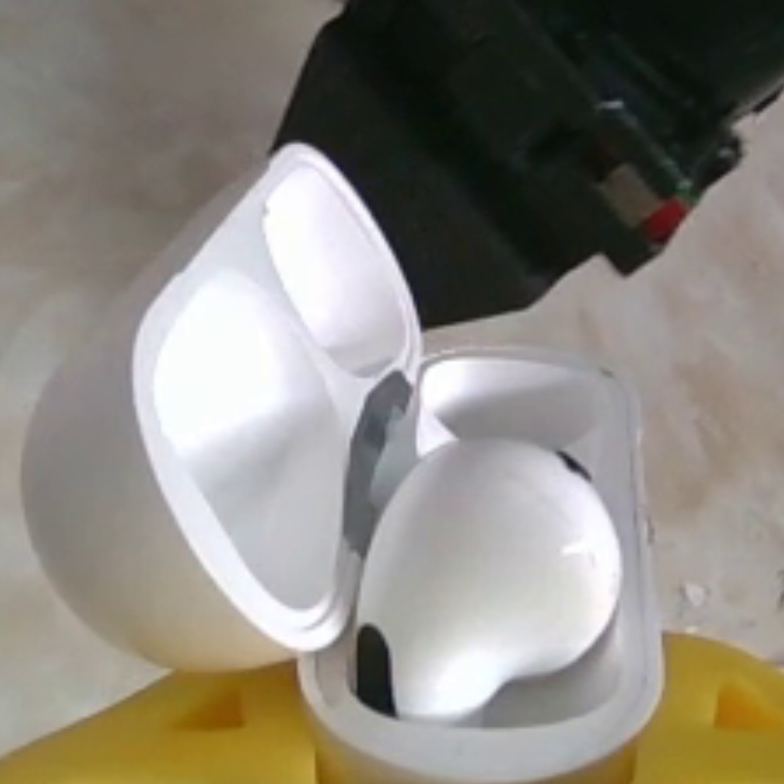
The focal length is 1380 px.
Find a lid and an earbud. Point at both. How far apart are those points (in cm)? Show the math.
Lid: pixel (190, 460), depth: about 7.8 cm
Earbud: pixel (495, 561), depth: about 7.9 cm
Offset across the image: about 1.8 cm
Depth offset = 7.9 - 7.8 = 0.1 cm
Total distance = sqrt(offset across the image^2 + depth offset^2) = sqrt(1.8^2 + 0.1^2) = 1.8 cm
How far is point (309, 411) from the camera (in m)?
0.093
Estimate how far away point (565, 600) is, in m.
0.079
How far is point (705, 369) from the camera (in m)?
0.423
